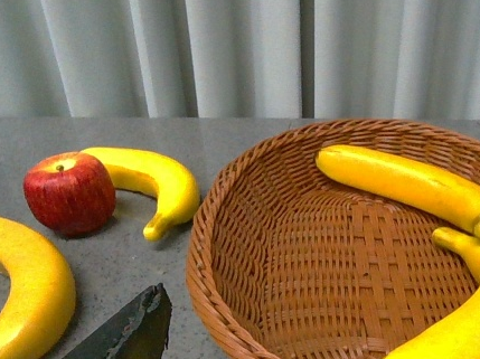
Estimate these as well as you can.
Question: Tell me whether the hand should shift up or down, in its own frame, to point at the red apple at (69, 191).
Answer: down

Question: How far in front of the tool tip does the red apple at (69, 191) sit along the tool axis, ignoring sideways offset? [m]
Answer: around 0.243 m

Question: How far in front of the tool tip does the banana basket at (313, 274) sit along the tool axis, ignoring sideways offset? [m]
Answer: around 0.182 m

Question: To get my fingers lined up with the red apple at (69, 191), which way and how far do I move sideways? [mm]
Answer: 200 mm left

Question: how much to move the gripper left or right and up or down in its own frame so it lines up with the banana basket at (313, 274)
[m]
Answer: 0.001 m right; 0.146 m down

